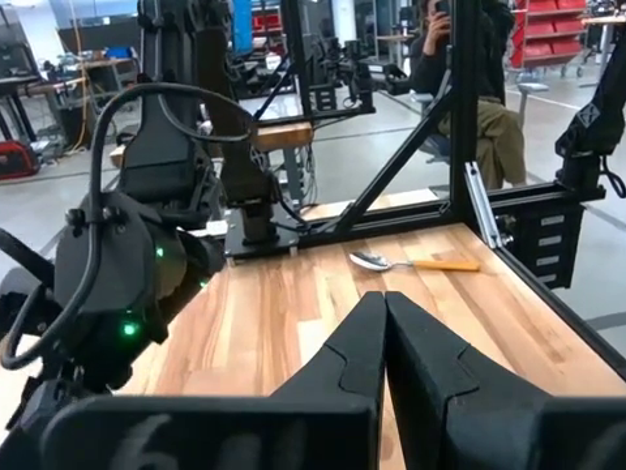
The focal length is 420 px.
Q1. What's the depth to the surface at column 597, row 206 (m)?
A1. It's 2.767 m away.

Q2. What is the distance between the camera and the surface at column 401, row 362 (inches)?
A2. 3.3 in from the camera.

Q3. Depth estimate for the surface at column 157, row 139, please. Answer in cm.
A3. I'd say 36.6 cm.

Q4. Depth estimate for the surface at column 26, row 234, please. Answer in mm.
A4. Roughly 3340 mm.

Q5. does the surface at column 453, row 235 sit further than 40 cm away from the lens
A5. Yes

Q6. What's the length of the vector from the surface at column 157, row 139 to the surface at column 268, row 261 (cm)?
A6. Roughly 38.4 cm in a straight line.

